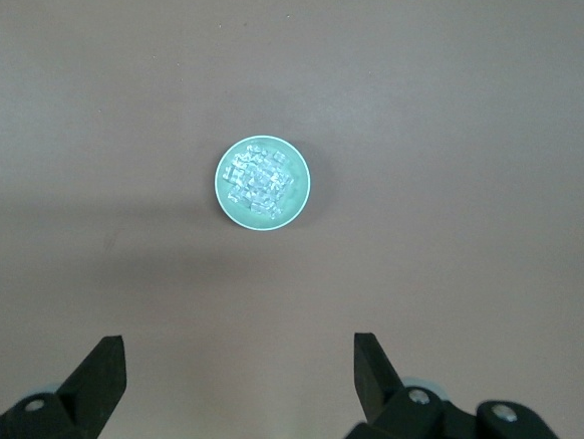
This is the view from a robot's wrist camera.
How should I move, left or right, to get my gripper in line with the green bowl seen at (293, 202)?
That's right.
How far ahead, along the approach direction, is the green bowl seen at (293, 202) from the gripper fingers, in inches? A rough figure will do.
Approximately 16in.
